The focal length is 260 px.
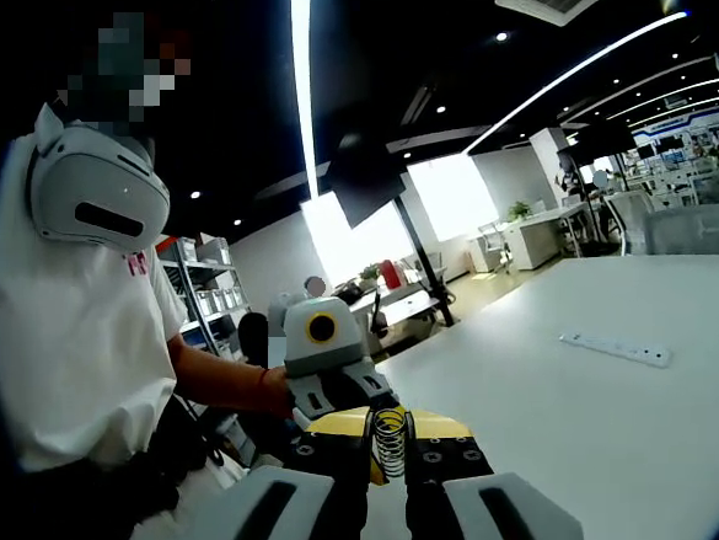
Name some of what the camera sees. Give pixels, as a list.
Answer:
- spring (391, 437)

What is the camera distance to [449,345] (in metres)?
0.755

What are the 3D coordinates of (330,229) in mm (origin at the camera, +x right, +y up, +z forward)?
(-523, 715, 4545)

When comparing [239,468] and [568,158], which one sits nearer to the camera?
[239,468]

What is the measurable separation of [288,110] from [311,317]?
10.108 ft

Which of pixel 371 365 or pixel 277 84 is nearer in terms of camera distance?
pixel 371 365

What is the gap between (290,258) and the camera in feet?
14.762

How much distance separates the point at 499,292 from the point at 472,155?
3220 mm

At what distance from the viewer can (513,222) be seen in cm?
403.0

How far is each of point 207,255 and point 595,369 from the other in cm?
342.6

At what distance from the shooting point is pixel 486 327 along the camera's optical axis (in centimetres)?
74.7

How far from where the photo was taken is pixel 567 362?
38.4 cm

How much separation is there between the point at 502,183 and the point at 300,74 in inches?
189.49

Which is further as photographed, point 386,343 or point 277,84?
point 386,343

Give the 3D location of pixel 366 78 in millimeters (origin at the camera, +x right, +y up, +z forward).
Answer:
(30, 2289, 2490)

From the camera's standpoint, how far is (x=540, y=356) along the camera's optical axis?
1.507 ft

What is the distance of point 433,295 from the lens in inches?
42.65

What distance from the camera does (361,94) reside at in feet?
9.148
